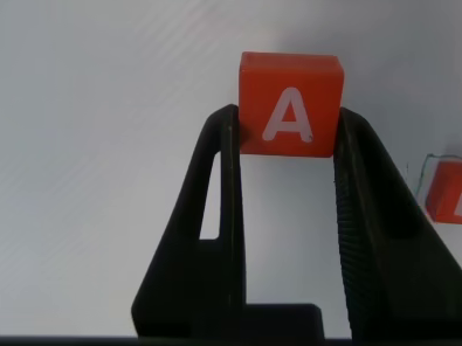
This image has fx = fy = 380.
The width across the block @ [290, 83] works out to 3.0 centimetres.
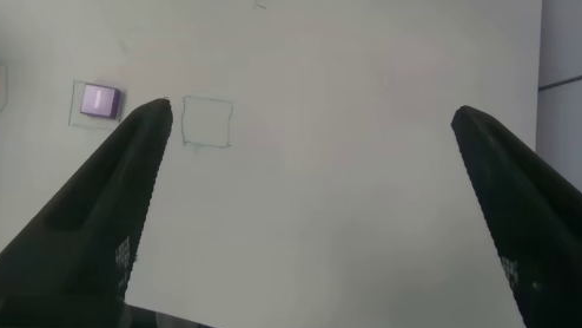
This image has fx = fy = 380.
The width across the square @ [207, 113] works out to 4.6 centimetres.
